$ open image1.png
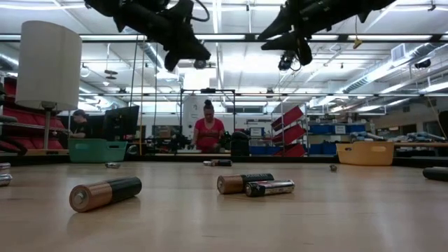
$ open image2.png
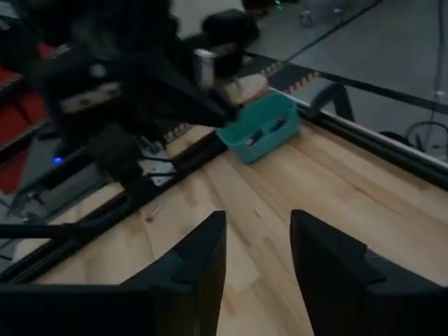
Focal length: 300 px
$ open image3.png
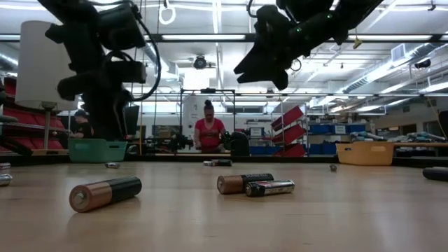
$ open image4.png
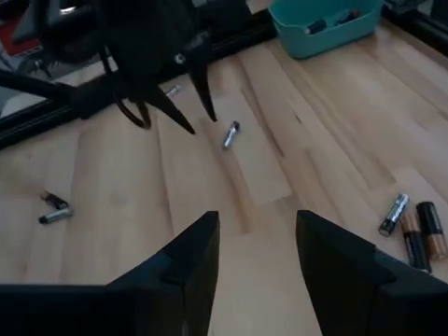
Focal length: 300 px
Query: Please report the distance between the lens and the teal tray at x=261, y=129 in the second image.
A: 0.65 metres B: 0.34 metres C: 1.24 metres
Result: A: 0.65 metres
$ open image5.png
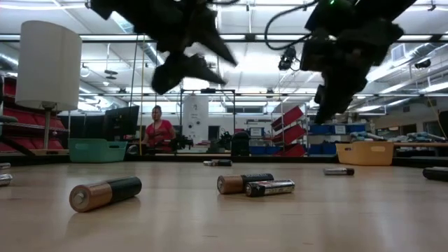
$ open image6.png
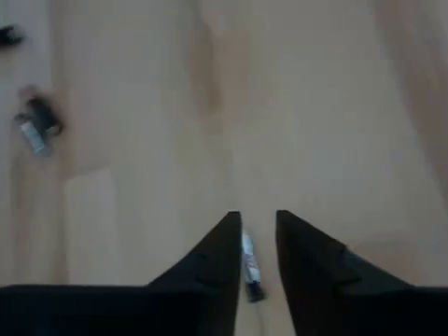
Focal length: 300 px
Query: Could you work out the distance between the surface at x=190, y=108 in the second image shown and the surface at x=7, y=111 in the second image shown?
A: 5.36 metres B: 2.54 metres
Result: B: 2.54 metres
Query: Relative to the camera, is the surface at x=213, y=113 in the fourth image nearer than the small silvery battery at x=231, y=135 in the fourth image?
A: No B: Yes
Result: B: Yes
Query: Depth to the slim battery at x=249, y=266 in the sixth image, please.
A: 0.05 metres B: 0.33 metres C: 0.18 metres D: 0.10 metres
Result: C: 0.18 metres
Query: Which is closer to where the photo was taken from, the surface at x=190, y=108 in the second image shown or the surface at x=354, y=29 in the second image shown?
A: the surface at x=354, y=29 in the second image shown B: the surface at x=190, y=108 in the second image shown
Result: B: the surface at x=190, y=108 in the second image shown
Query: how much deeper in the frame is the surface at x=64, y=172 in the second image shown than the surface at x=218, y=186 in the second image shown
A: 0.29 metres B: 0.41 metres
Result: A: 0.29 metres
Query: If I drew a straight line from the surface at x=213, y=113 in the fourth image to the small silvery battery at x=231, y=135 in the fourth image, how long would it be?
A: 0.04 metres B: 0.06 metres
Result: B: 0.06 metres
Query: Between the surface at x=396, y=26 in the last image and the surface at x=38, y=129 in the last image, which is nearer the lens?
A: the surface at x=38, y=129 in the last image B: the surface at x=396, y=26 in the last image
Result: B: the surface at x=396, y=26 in the last image
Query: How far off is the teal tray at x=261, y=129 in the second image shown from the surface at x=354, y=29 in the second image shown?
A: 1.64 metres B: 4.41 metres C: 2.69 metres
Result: C: 2.69 metres
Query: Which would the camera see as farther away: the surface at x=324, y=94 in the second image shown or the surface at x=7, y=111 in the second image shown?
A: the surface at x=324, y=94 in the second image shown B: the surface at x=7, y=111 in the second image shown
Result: B: the surface at x=7, y=111 in the second image shown
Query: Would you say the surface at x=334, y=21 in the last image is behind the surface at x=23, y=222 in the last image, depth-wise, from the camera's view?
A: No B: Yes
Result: A: No
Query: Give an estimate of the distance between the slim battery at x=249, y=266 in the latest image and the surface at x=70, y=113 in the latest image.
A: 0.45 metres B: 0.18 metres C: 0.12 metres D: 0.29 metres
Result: B: 0.18 metres
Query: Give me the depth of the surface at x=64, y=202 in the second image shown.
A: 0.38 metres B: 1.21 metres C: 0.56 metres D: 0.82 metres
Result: D: 0.82 metres
